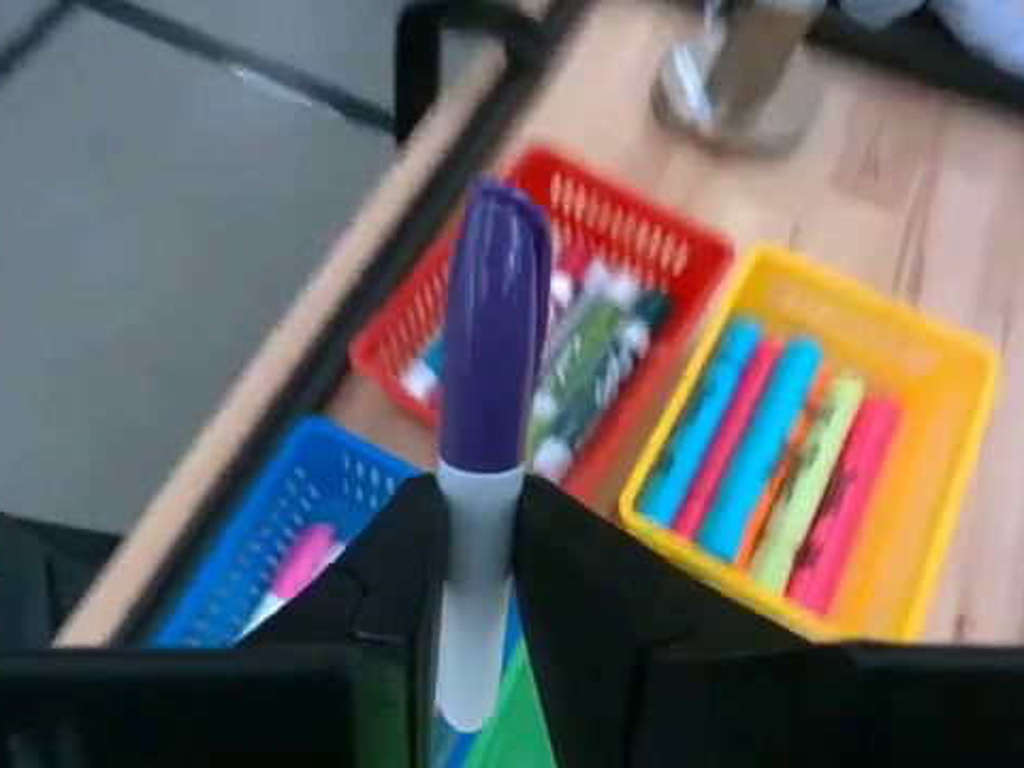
### What's the physical length of the purple cap?
0.039 m

### Find which of the marker at [801, 359] and the purple cap lies farther from the camera.
the marker

### What's the purple cap's width?
0.014 m

